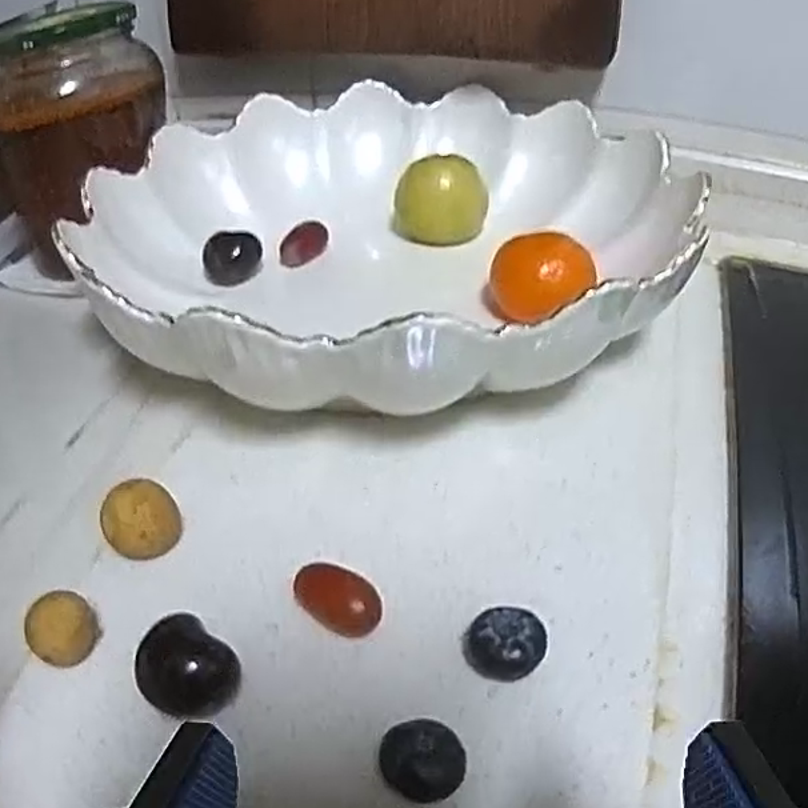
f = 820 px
- Suppose the dark cherry seen at 184,667 gets flicked horizontally so it leaves the picture as soon as possible. Does it go right or left?
- Left
- After rotating the picture a whole turn, is the dark cherry seen at 184,667 on the left or right of the green fruit seen at 436,192?
- Left
